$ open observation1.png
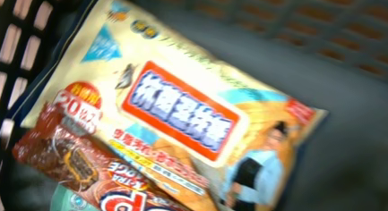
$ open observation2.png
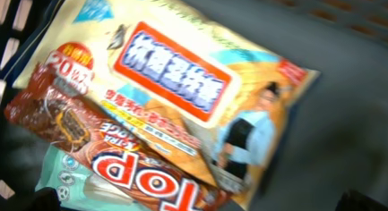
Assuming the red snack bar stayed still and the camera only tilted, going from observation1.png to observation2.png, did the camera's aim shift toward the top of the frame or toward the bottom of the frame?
toward the bottom of the frame
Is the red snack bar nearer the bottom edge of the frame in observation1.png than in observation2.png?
yes
